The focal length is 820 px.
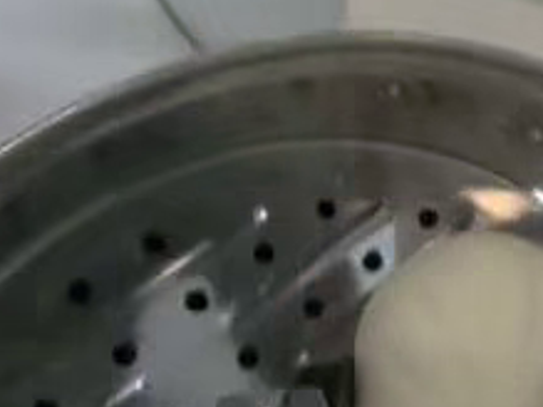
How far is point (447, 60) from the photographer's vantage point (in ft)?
0.765

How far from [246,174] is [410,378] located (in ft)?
0.278

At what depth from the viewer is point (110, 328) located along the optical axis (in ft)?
0.824

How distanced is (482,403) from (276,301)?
3.07 inches

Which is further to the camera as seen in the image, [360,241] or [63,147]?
[360,241]

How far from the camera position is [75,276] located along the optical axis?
247mm

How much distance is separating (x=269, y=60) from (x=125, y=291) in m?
0.081

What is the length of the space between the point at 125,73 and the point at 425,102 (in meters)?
0.217

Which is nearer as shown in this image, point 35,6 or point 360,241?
point 360,241

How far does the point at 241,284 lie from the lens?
26.0 cm

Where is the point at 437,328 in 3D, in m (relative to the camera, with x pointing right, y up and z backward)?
(0.045, -0.034, -0.217)

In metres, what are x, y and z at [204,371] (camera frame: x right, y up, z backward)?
(-0.018, -0.049, -0.252)

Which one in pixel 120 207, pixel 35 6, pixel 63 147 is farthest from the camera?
pixel 35 6

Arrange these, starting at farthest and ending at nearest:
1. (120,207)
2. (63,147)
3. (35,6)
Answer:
(35,6), (120,207), (63,147)

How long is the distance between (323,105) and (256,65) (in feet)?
0.099

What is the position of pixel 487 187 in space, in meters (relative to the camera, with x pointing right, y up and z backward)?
(0.075, 0.005, -0.275)

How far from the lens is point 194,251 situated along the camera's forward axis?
26.0 centimetres

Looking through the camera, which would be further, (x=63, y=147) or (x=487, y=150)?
(x=487, y=150)

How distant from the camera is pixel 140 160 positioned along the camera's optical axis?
0.239m

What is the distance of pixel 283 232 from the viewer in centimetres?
26.6

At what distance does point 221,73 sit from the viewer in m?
0.229

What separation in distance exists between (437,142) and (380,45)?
0.048m

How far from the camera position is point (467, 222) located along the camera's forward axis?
27.4 cm
